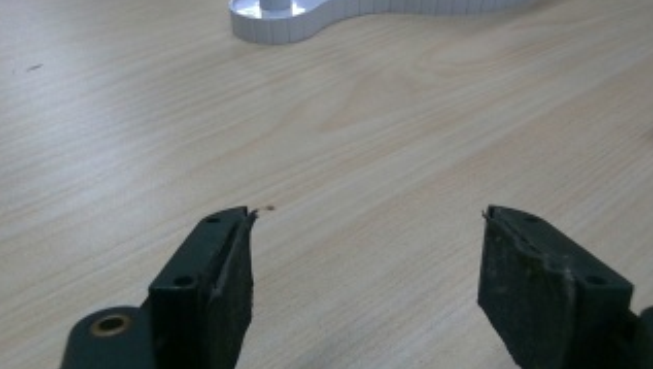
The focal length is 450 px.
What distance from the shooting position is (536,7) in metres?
0.307

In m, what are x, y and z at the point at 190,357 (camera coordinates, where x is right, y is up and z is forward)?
(-0.021, -0.027, 0.069)

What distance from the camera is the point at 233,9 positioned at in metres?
0.277

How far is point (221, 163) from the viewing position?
191 millimetres

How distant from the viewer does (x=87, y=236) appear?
16.3 cm

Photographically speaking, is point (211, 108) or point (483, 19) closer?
point (211, 108)

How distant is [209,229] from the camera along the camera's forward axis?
0.088 metres

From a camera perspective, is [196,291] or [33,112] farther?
[33,112]

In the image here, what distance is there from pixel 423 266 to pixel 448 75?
131mm

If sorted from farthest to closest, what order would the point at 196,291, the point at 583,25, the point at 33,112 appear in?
the point at 583,25 → the point at 33,112 → the point at 196,291

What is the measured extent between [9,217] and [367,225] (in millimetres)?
137

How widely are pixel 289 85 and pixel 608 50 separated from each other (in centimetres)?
18.6

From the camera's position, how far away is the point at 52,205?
17.6 cm

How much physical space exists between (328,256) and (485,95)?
128 millimetres

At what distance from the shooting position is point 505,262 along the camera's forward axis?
0.088 meters

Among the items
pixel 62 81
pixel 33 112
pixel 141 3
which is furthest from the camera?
pixel 141 3

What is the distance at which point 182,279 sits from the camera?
7.0cm

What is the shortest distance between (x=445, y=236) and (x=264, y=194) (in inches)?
2.78

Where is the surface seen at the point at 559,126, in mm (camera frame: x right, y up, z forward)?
(107, 26, 206)

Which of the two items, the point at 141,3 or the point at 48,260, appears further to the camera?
the point at 141,3

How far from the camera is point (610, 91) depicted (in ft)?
0.742

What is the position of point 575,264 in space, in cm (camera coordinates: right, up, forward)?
(4.1, -1.3, 7.1)

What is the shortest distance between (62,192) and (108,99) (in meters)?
0.070
